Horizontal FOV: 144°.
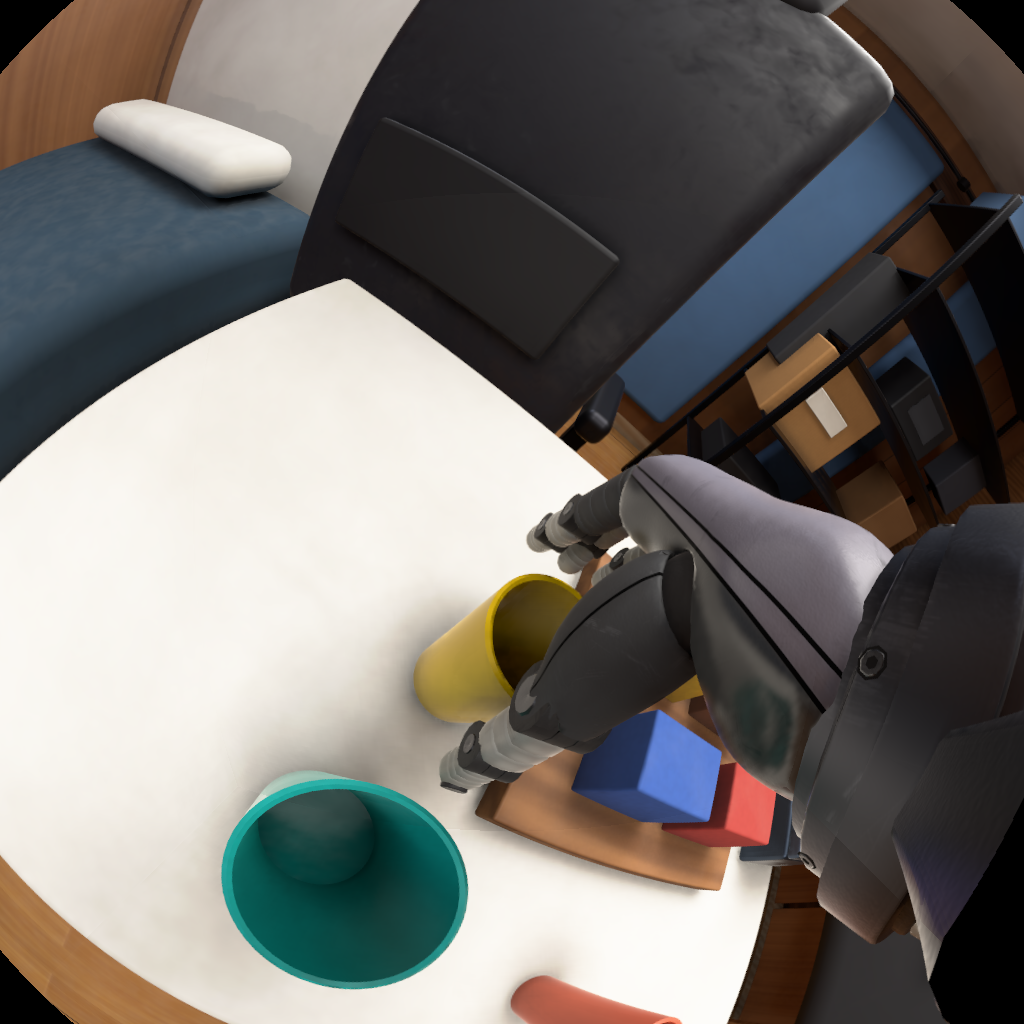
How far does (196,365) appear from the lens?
8.03 inches

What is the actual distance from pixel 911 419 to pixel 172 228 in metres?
2.14

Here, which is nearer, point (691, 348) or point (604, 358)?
point (604, 358)

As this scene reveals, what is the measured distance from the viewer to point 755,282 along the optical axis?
4.295ft

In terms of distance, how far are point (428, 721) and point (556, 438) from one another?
0.889 feet

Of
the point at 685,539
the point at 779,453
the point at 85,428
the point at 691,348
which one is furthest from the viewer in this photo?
the point at 779,453

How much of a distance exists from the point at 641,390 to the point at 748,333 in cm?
59.8

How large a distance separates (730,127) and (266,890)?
56.5 cm

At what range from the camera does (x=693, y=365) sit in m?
1.67

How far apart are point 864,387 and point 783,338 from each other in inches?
14.56

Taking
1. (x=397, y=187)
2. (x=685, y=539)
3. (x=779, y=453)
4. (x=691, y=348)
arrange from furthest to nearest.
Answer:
(x=779, y=453) > (x=691, y=348) > (x=397, y=187) > (x=685, y=539)

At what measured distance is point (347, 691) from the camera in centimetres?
17.3

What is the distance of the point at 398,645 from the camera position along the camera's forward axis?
0.658ft

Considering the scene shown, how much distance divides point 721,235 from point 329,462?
39.1cm

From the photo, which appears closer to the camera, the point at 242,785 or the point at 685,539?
the point at 685,539

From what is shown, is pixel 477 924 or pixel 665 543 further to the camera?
pixel 477 924

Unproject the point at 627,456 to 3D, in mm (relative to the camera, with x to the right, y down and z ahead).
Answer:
(624, -300, 2122)

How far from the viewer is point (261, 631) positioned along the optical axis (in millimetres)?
164

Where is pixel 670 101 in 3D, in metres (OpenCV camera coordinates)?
(0.143, -0.372, 0.211)

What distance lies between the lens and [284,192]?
0.74 m

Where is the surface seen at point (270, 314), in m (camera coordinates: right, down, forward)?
(-0.195, -0.159, 0.260)

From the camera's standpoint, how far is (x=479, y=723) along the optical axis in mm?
114

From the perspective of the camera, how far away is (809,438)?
1125mm
